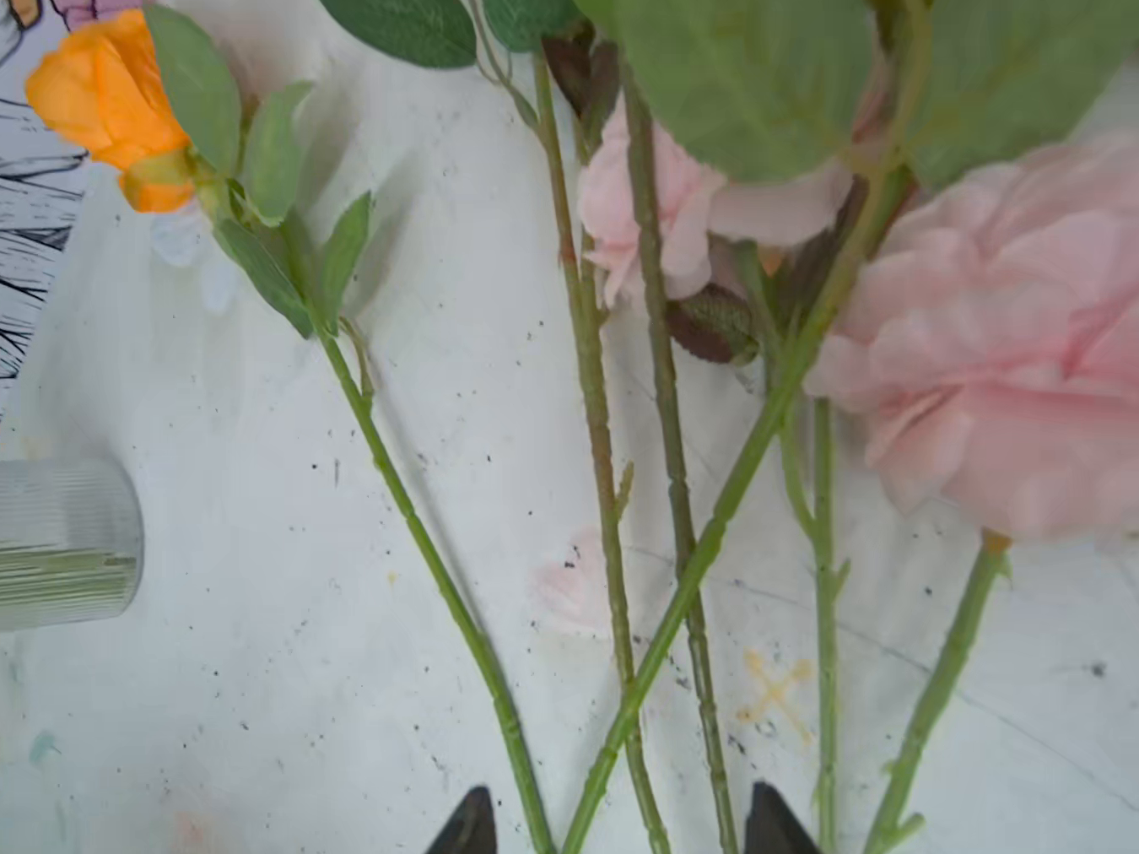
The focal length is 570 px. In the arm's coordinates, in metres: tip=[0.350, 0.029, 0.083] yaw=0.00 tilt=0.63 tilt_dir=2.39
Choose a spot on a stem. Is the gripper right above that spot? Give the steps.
Stem: at (891, 830)
Spot straight below the gripper: (746, 667)
Error right in the image ≈ 0.037 m
Error up in the image ≈ -0.032 m
Image right, in the arm's axes = (cos(yaw), sin(yaw)) = (cos(0.00), sin(0.00)) = (1.000, 0.000)
Image up, in the arm's axes = (-sin(yaw), cos(yaw)) = (0.000, 1.000)
Move = error right * image right + error up * image up = 0.037 * (1.000, 0.000) + (-0.032) * (0.000, 1.000) = (0.037, -0.032) m
New position = tip + move = (0.350, 0.029) + (0.037, -0.032) = (0.387, -0.003) m
Distance to move = sqrt(0.037^2 + (-0.032)^2) = 0.049 m
Lined up (within 0.02 m)? 0.049 >= 0.02, so no
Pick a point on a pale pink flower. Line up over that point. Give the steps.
Pale pink flower: at (1110, 345)
Spot straight below the gripper: (746, 667)
Error right in the image ≈ 0.064 m
Error up in the image ≈ 0.070 m
Image right, in the arm's axes = (cos(yaw), sin(yaw)) = (cos(0.00), sin(0.00)) = (1.000, 0.000)
Image up, in the arm's axes = (-sin(yaw), cos(yaw)) = (0.000, 1.000)
Move = error right * image right + error up * image up = 0.064 * (1.000, 0.000) + 0.070 * (0.000, 1.000) = (0.064, 0.070) m
New position = tip + move = (0.350, 0.029) + (0.064, 0.070) = (0.414, 0.099) m
Distance to move = sqrt(0.064^2 + 0.070^2) = 0.095 m
Already lined up (within 0.02 m)? 0.095 >= 0.02, so no
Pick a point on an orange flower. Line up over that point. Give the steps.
Orange flower: at (98, 99)
Spot straight below the gripper: (746, 667)
Error right in the image ≈ -0.250 m
Error up in the image ≈ 0.188 m
Image right, in the arm's axes = (cos(yaw), sin(yaw)) = (cos(0.00), sin(0.00)) = (1.000, 0.000)
Image up, in the arm's axes = (-sin(yaw), cos(yaw)) = (0.000, 1.000)
Move = error right * image right + error up * image up = -0.250 * (1.000, 0.000) + 0.188 * (0.000, 1.000) = (-0.250, 0.188) m
New position = tip + move = (0.350, 0.029) + (-0.250, 0.188) = (0.100, 0.217) m
Distance to move = sqrt((-0.250)^2 + 0.188^2) = 0.313 m
Already lined up (within 0.02 m)? 0.313 >= 0.02, so no
